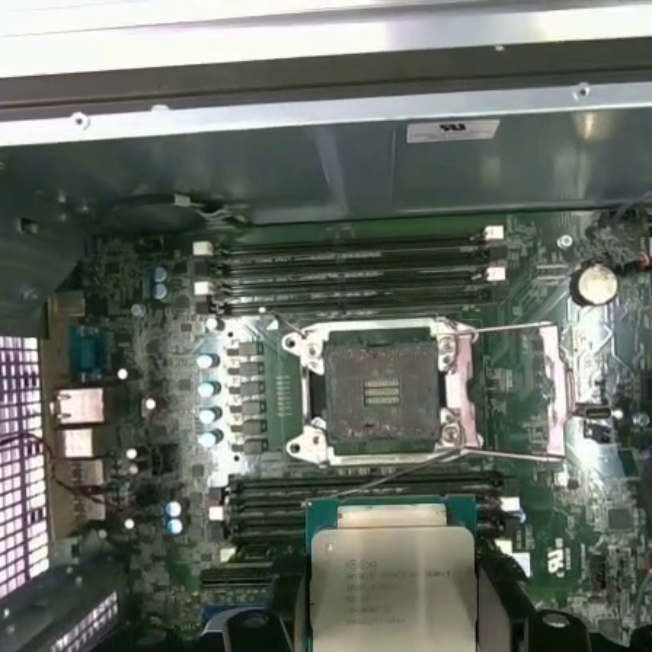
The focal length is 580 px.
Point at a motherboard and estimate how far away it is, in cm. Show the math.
Location: (278, 367)
Endpoints: (93, 427), (651, 427)
Size in the image = 651 - 93 = 558 px
Physical size: about 28.9 cm
Distance = focal length * physical size / size in the image = 580 * 28.9 / 558 = 30.0 cm
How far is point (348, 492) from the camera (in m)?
0.305
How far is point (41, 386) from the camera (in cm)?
27.8
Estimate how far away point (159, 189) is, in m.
0.254
